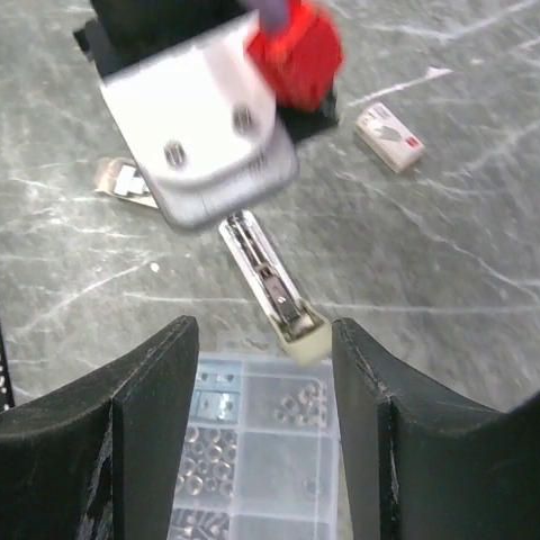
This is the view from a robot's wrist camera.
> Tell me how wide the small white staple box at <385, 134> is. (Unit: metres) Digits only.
0.031
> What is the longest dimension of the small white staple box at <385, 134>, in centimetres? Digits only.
5.8
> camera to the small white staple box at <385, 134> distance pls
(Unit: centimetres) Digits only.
39.5
